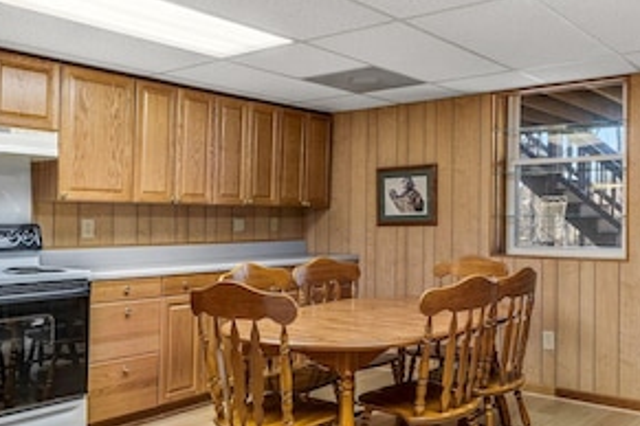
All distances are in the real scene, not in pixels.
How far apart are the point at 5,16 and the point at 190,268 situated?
1.72 m

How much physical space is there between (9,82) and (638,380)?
13.3 feet

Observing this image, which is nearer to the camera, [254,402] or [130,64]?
[254,402]

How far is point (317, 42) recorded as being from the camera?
3.53 metres

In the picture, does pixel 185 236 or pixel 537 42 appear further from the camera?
pixel 185 236

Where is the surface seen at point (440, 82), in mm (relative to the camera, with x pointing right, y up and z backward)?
(824, 873, -4388)

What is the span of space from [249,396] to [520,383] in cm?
129

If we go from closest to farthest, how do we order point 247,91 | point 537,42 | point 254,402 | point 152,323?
point 254,402
point 537,42
point 152,323
point 247,91

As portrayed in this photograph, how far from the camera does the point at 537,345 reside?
436 cm

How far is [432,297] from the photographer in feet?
8.24

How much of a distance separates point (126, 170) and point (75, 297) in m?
0.96

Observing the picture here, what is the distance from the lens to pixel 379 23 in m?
3.15

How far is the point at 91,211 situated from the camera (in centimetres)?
452

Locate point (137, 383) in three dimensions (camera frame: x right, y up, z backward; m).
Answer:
(-1.04, -1.00, -3.98)

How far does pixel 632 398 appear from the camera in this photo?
3.90 m

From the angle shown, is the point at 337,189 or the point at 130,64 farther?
the point at 337,189

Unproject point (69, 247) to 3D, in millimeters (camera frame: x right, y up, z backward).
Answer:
(-1548, -224, -4399)

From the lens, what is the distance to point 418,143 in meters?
5.11

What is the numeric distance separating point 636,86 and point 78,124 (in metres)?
3.40

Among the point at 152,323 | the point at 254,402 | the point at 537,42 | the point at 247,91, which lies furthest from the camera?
the point at 247,91

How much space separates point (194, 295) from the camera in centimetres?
248

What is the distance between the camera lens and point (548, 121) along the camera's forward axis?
454cm

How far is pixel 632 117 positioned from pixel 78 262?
143 inches
